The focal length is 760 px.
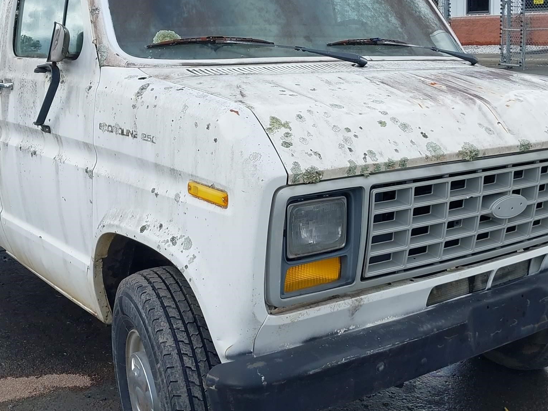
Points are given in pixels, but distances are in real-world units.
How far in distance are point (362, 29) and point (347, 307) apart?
1613mm

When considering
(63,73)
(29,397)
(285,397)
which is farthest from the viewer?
(29,397)

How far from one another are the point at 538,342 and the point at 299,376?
1.79 metres

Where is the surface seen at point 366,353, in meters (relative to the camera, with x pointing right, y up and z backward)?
(0.27, -0.43, -2.23)

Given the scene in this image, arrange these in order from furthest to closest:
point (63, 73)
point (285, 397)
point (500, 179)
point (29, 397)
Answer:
point (29, 397) > point (63, 73) > point (500, 179) > point (285, 397)

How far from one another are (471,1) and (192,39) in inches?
969

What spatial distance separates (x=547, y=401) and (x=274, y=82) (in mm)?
1987

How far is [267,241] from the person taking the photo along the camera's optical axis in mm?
2100

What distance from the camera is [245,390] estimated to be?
209 cm

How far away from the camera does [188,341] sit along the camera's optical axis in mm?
2373

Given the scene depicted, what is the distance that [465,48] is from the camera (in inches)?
938

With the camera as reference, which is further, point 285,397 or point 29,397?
point 29,397

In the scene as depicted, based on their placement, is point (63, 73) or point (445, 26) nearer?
point (63, 73)

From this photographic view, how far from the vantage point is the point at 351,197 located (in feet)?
7.28

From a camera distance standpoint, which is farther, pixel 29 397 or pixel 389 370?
pixel 29 397

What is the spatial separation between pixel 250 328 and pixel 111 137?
963 millimetres

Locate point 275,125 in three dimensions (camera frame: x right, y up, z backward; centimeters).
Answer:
(1, 23, -218)

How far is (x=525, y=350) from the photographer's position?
141 inches

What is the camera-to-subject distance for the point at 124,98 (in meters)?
2.65

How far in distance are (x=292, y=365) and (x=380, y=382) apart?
12.2 inches

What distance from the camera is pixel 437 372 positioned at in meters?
3.75

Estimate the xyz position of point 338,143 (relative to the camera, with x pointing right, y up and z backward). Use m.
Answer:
(0.19, 0.18, -2.21)

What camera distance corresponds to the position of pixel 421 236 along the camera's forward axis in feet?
7.86
